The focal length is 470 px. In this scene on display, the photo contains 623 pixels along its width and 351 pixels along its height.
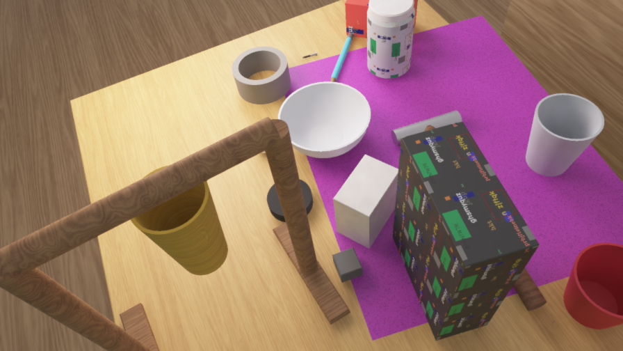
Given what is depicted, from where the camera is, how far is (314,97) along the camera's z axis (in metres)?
0.787

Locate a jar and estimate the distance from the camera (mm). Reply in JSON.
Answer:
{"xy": [389, 37], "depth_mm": 760}

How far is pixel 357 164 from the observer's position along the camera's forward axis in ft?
2.427

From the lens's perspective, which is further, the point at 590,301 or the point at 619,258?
the point at 619,258

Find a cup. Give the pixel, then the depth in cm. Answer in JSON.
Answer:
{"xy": [598, 285], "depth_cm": 58.9}

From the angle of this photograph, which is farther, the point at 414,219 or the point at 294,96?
the point at 294,96

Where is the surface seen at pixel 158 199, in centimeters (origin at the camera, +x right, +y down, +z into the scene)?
(-12.2, 1.9, 37.1)

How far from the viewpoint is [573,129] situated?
0.675 meters

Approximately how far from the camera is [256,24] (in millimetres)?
2132

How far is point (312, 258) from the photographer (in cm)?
59.5

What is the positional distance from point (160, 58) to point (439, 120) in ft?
5.367

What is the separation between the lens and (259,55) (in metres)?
0.856

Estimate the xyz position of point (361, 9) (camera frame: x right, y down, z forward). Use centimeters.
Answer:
(9.3, -30.5, 86.0)

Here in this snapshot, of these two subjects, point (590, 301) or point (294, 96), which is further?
point (294, 96)

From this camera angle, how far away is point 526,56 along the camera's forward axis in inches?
49.89

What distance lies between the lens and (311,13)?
38.34 inches

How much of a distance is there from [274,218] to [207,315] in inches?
6.52

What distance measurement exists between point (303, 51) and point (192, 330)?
21.72 inches

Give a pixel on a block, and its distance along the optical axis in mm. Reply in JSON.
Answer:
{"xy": [348, 264], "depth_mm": 616}

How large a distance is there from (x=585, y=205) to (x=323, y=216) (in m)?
0.369
